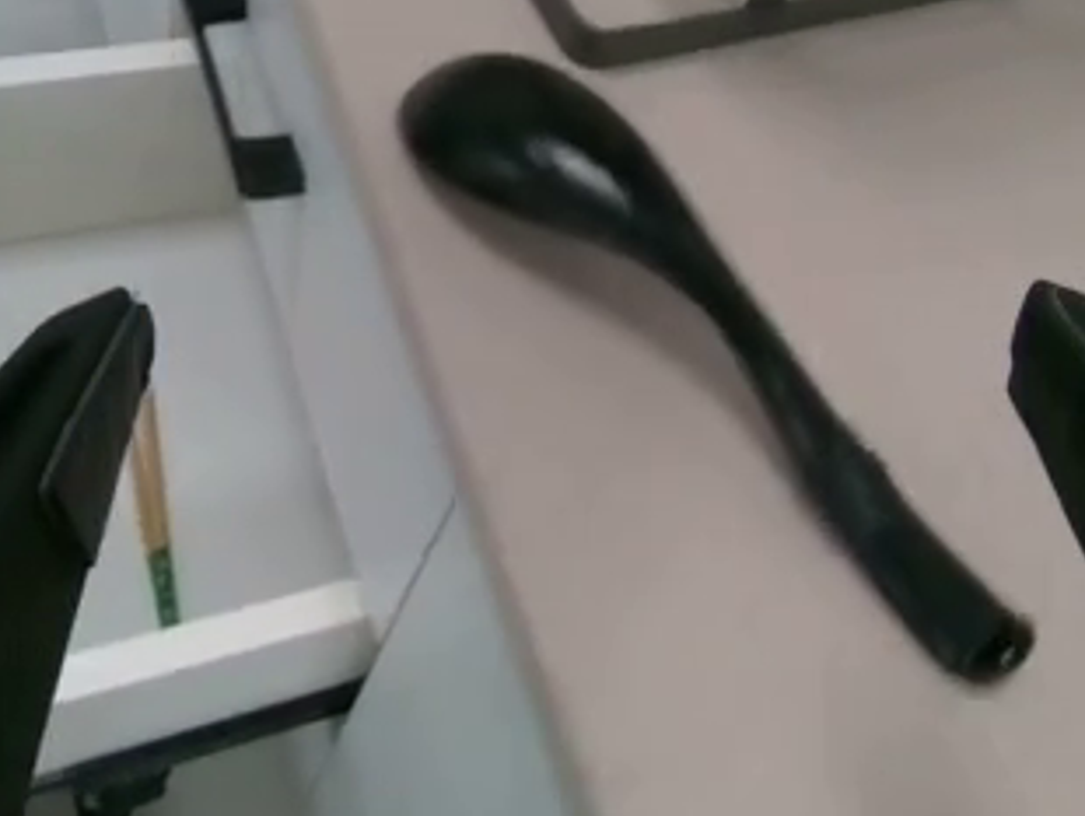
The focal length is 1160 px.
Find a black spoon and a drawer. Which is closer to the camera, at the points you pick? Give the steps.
Black spoon: pixel (516, 134), depth: about 23.0 cm
Drawer: pixel (1, 187), depth: about 63.2 cm
Compare the depths: 23.0 < 63.2
Answer: black spoon
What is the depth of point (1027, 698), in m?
0.202
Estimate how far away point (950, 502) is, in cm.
21.5
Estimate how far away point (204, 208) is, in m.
0.672
